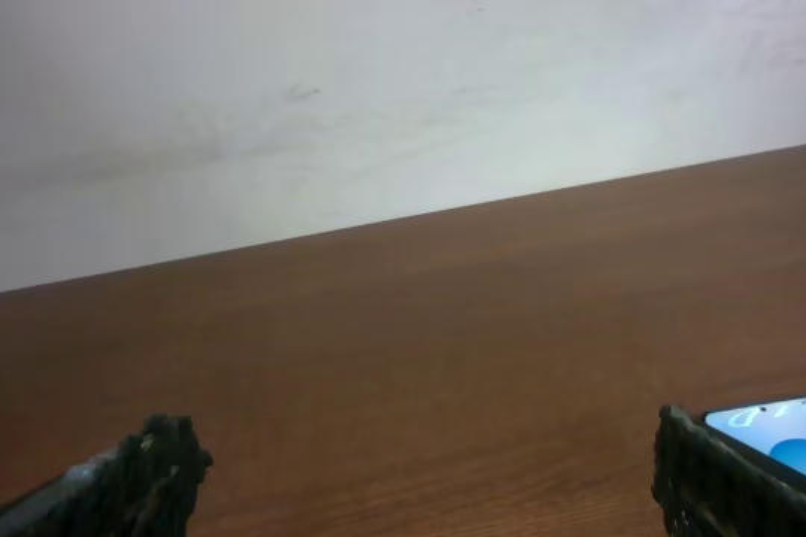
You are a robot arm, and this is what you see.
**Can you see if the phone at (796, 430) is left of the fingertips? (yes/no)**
no

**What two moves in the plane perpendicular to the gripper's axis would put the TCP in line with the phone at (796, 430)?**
It's 8.1 in to the right and 5.1 in down in the gripper's frame.

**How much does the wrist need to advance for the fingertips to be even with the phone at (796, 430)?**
Close to 5.2 in.

